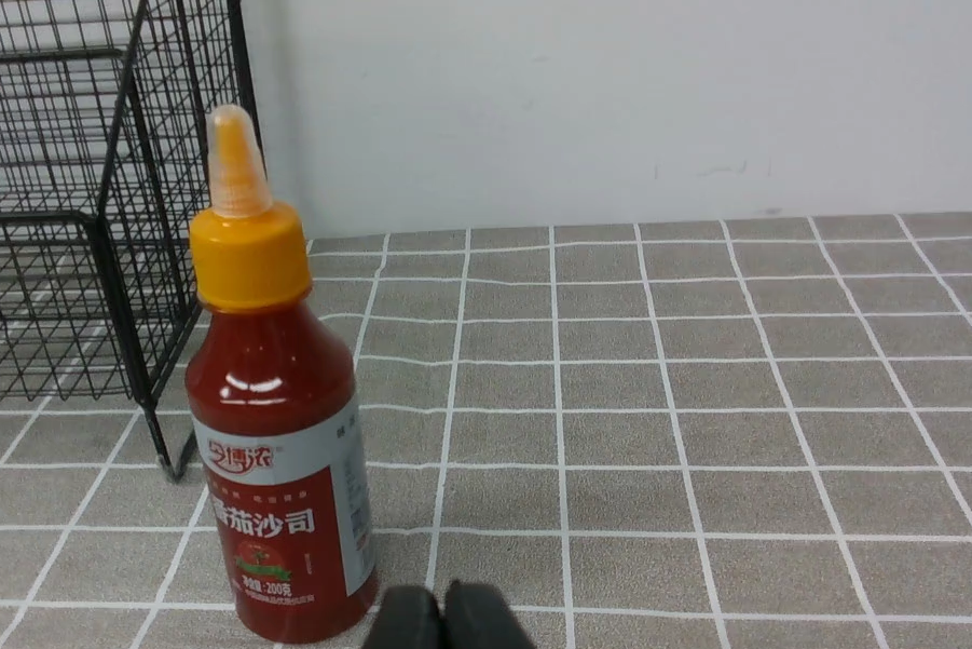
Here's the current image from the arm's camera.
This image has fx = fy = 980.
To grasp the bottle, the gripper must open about 4.9 centimeters.
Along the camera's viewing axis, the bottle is 27.5 centimeters out.
